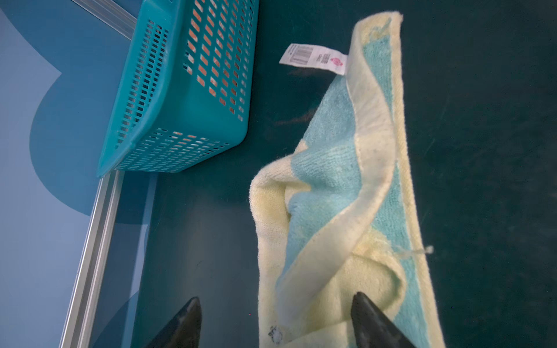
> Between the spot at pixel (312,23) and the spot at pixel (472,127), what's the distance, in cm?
17.7
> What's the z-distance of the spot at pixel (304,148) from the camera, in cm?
16.7
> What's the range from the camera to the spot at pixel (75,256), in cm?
31.1
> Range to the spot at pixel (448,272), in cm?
9.8
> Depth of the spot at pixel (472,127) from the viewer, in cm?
10.4
